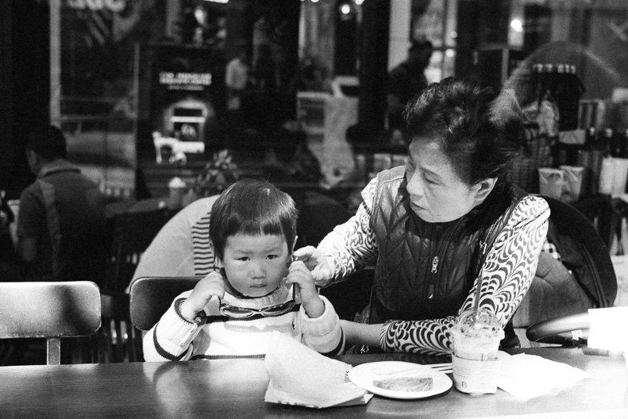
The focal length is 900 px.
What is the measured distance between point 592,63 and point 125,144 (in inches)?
149

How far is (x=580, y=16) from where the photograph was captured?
38.0 ft

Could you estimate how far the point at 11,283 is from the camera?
237 cm

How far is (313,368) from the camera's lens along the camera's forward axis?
1743mm

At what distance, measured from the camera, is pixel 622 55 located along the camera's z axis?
1054cm

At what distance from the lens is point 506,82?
4372mm

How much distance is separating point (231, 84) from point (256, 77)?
0.22 meters

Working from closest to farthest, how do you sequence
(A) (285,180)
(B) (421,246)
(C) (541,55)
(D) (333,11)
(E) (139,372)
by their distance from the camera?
(E) (139,372), (B) (421,246), (C) (541,55), (A) (285,180), (D) (333,11)

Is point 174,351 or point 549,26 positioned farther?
point 549,26

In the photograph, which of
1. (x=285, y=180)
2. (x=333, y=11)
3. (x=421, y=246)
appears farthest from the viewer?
(x=333, y=11)

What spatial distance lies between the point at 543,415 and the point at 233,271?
891 mm

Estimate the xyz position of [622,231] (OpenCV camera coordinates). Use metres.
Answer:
(1.49, 0.10, 4.29)

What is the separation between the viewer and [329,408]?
1.72m

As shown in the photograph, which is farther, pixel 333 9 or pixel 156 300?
pixel 333 9

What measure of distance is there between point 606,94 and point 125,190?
3438 mm

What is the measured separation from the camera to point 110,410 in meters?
1.69

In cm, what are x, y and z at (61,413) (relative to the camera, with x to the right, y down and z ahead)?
(-47, 38, 167)

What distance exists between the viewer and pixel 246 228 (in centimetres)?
223

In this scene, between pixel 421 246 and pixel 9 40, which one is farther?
pixel 9 40

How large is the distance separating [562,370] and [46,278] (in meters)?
3.66

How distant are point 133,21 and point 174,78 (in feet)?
7.75

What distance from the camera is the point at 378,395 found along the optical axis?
1.80 meters

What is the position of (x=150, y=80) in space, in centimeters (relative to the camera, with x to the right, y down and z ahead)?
(-121, -95, 676)
